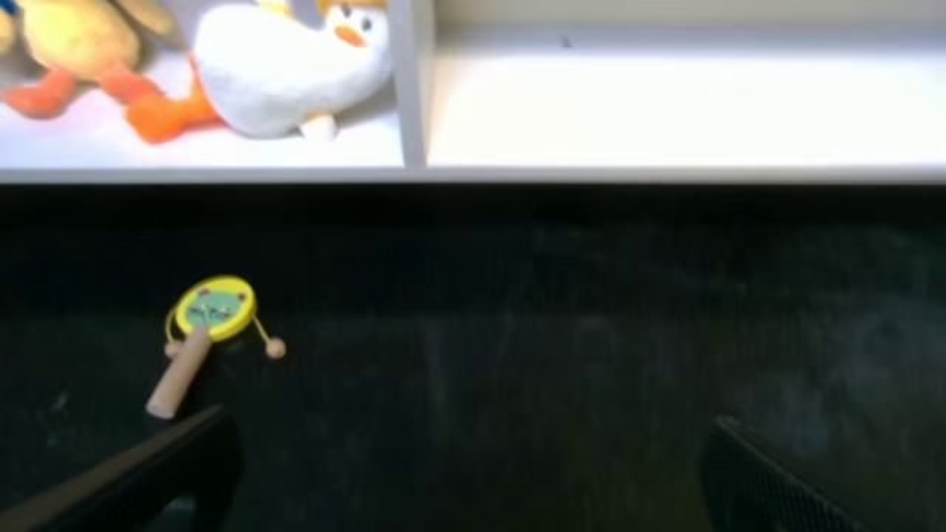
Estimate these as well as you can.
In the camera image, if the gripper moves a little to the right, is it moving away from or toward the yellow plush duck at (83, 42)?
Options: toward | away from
away from
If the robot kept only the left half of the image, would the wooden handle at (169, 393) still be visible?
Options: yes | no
yes
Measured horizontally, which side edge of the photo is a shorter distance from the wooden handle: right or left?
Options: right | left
left
